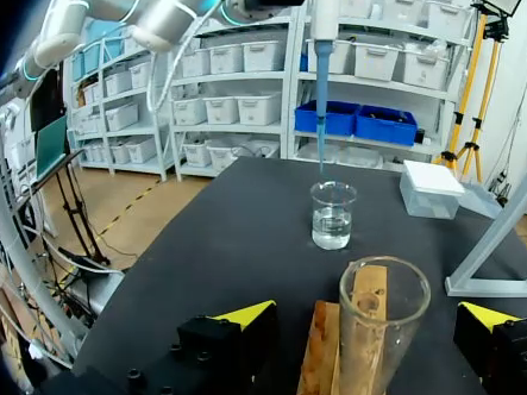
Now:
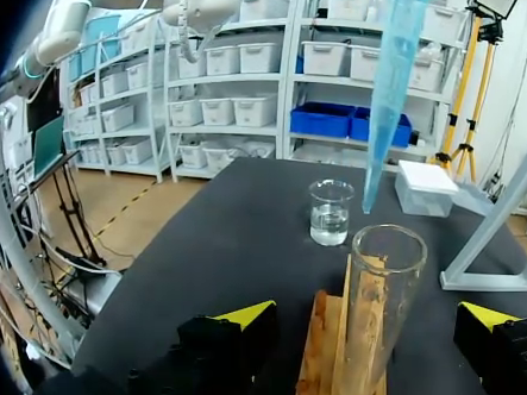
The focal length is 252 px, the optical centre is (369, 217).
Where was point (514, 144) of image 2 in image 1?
[520, 143]
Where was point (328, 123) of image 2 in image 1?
[333, 121]
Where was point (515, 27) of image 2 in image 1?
[521, 25]
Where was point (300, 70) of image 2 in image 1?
[304, 68]
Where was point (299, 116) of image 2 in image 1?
[303, 114]
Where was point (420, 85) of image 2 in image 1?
[425, 83]
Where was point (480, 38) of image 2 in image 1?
[485, 36]
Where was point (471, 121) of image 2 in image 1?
[477, 120]
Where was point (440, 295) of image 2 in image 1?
[444, 300]
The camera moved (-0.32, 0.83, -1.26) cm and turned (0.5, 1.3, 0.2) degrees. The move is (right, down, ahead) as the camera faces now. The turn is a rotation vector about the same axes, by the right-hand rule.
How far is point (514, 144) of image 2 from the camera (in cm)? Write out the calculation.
Same point in image 1: (520, 143)
Lens distortion: too large to triangulate
Estimated depth ≈ 223.6 cm
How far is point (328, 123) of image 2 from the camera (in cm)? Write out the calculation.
Same point in image 1: (333, 121)
Lens distortion: too large to triangulate
Estimated depth ≈ 160.4 cm
